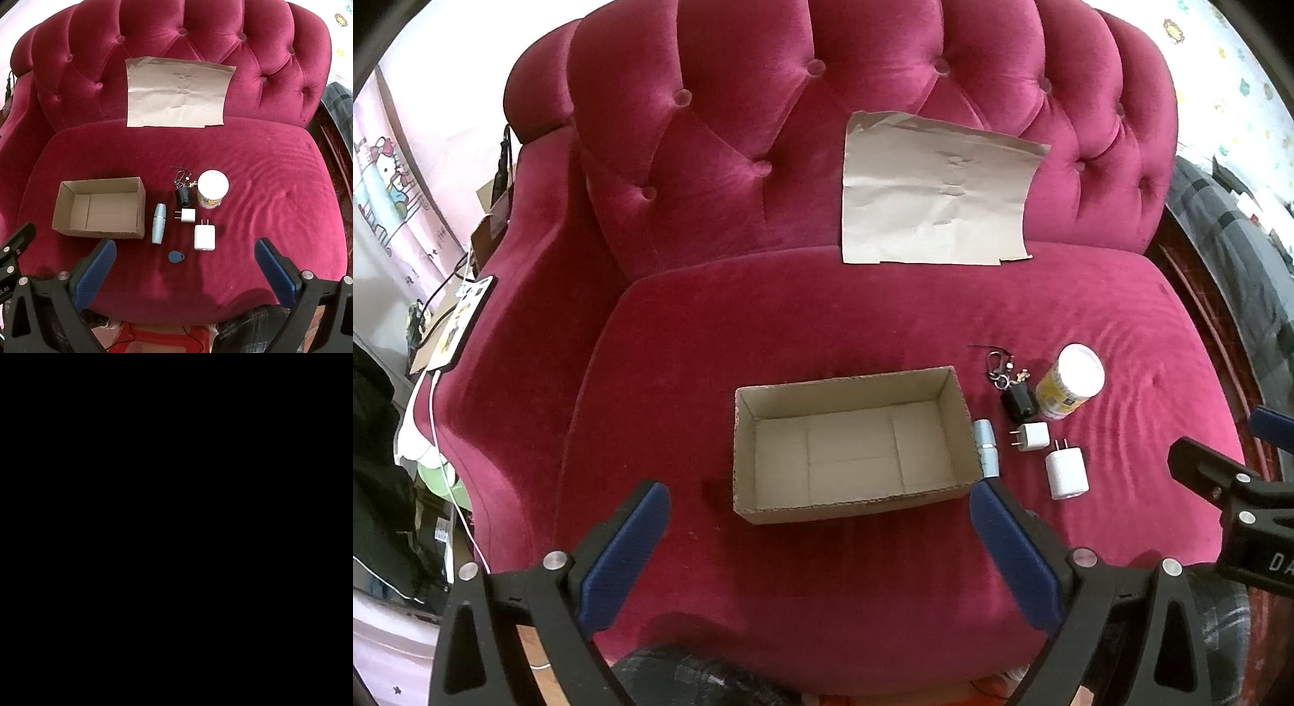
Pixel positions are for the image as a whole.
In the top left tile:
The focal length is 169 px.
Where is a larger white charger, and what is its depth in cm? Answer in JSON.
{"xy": [204, 236], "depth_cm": 34.1}
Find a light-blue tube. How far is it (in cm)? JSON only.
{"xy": [159, 223], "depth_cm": 35.3}
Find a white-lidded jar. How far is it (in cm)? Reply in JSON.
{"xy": [213, 189], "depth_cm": 32.7}
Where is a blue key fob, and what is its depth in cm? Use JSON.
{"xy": [176, 257], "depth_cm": 33.8}
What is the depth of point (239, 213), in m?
0.387
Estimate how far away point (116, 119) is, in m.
0.535
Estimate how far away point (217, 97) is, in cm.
47.9
